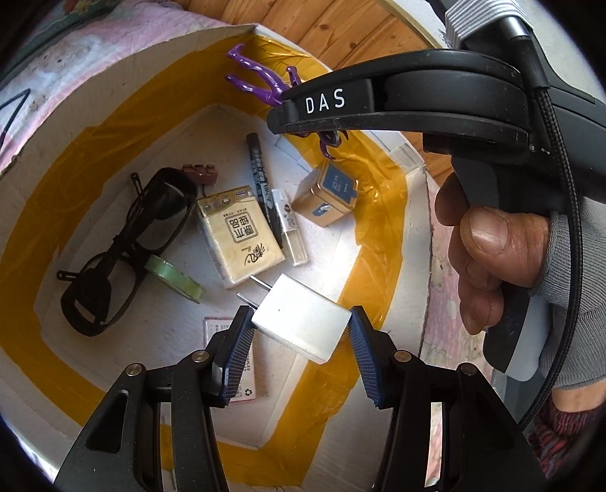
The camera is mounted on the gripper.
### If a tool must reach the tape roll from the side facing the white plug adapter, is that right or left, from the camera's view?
Right.

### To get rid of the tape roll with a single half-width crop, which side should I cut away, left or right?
Left.

